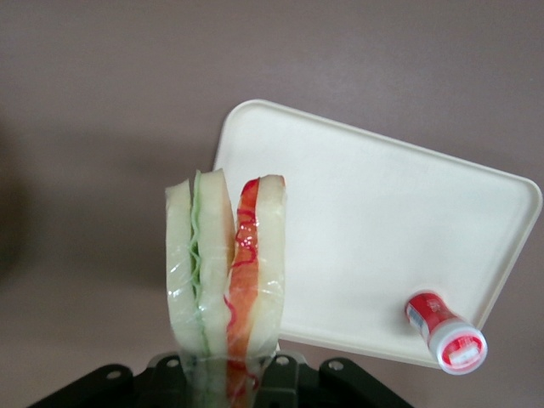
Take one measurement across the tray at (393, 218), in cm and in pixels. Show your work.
Physical size ≈ 27.3 cm
Edge pixels: (328, 346), (390, 139)
Apparent size = √((390 − 328)² + (346 − 139)²) = 216 px
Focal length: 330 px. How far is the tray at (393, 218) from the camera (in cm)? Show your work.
Depth = focal length × physical size ÷ apparent size = 330 × 27.3 ÷ 216 = 41.7 cm
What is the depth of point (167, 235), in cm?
12.1
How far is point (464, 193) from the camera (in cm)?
38.6
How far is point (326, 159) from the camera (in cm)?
36.6
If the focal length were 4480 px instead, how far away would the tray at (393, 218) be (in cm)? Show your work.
Depth = focal length × physical size ÷ apparent size = 4480 × 27.3 ÷ 216 = 566.2 cm
